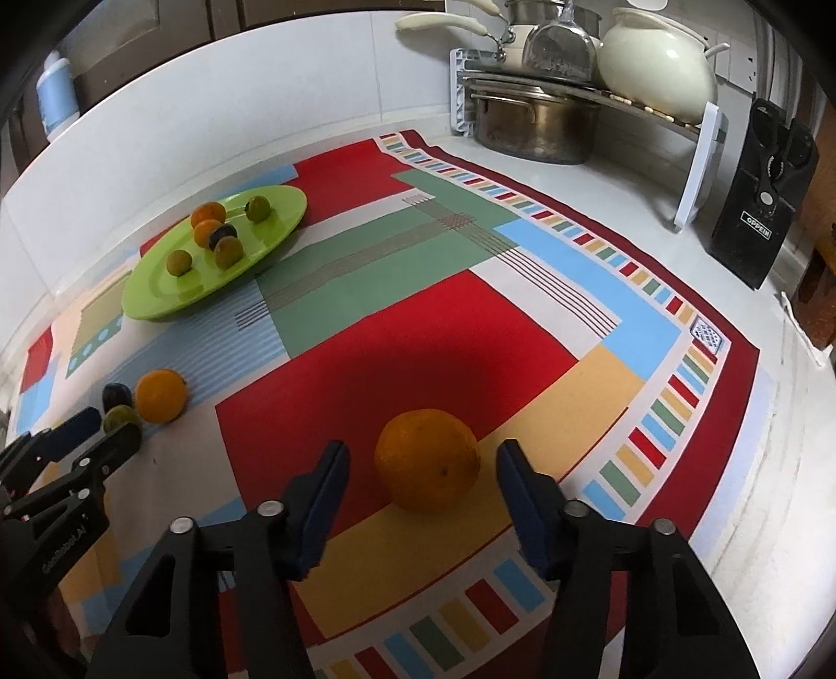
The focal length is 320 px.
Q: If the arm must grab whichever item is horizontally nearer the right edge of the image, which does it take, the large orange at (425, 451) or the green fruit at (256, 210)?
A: The large orange
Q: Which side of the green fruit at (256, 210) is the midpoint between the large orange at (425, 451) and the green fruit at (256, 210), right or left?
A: Right
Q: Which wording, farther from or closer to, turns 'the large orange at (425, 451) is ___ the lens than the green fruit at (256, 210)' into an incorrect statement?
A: Farther from
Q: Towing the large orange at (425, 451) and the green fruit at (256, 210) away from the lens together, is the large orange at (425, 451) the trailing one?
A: Yes
